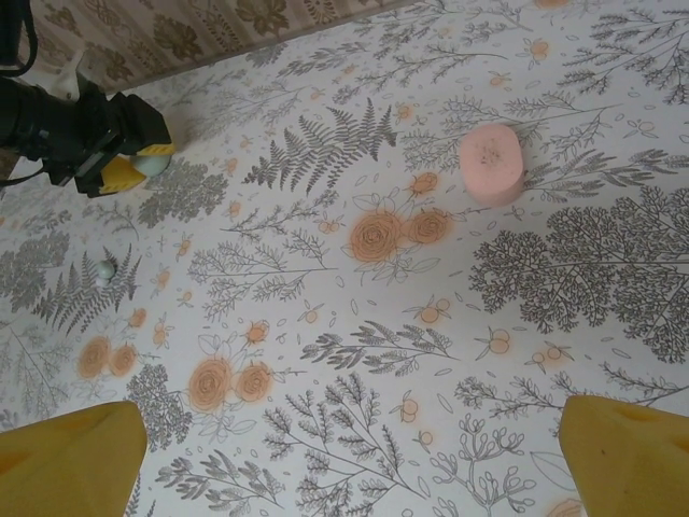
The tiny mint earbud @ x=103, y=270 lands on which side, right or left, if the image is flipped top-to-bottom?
left
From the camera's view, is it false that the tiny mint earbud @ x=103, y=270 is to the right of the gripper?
yes
